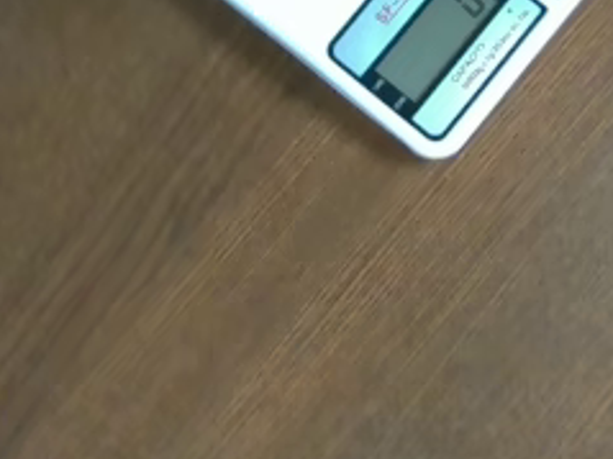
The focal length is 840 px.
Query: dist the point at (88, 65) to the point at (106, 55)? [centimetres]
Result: 0.8 centimetres
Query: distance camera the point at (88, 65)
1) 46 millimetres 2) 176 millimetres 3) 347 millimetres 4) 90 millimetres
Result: 3
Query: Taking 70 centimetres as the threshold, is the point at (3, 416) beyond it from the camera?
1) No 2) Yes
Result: 1
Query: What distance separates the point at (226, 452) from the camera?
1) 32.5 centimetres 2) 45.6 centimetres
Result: 1
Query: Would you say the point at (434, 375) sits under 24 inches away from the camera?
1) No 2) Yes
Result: 2
